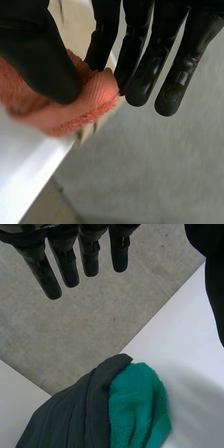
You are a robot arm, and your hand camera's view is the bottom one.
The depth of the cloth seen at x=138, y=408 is 260 mm.
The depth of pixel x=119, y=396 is 280 mm.
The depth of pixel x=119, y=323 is 671 mm.
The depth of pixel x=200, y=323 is 371 mm.
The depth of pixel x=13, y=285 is 610 mm.
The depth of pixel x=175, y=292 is 673 mm.
